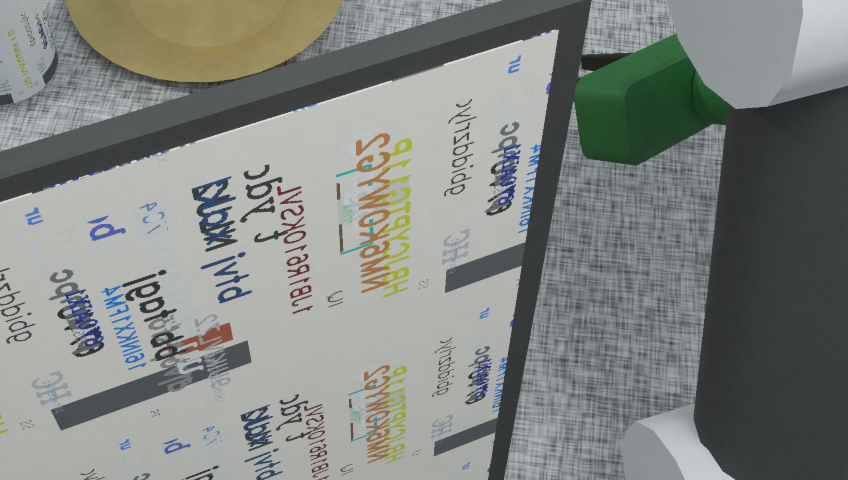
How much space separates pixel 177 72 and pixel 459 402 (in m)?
0.461

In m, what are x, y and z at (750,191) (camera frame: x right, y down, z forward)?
(0.115, -0.017, 0.451)

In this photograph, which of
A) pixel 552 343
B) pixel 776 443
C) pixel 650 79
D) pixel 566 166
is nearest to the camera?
pixel 776 443

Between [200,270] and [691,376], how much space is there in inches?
18.93

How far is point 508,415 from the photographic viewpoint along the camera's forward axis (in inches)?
20.84

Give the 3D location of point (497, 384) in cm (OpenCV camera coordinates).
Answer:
(2.9, 5.6, 49.9)

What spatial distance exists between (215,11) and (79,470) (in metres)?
0.567

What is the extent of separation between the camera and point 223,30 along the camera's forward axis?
91.9 centimetres

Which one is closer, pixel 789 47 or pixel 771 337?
pixel 789 47

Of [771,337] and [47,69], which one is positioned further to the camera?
[47,69]

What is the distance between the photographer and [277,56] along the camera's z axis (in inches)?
35.08

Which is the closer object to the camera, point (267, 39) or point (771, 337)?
point (771, 337)

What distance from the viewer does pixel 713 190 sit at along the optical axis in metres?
0.853

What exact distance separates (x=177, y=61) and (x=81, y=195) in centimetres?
59.9

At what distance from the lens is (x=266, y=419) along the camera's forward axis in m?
0.442

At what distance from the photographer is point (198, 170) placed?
1.051ft

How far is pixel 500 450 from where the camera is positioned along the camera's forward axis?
0.557 meters

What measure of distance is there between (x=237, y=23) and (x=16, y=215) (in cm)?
63.6

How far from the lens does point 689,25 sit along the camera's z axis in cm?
42.7

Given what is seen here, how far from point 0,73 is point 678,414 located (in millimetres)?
515

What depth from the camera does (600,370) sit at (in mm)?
775

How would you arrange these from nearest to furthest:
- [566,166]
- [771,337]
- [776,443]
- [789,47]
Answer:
[789,47], [771,337], [776,443], [566,166]

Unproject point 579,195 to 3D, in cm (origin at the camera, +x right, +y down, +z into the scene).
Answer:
(10.3, -3.0, 84.8)
